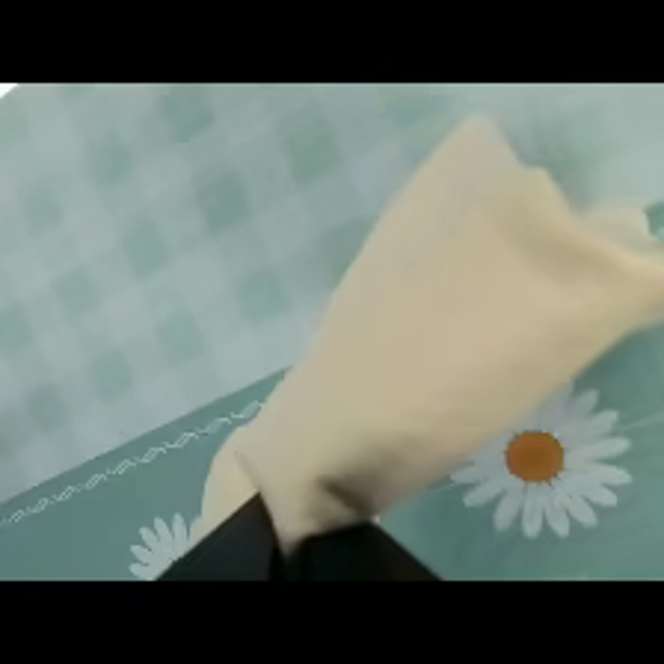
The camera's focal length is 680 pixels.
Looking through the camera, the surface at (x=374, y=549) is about 0.146 m away.
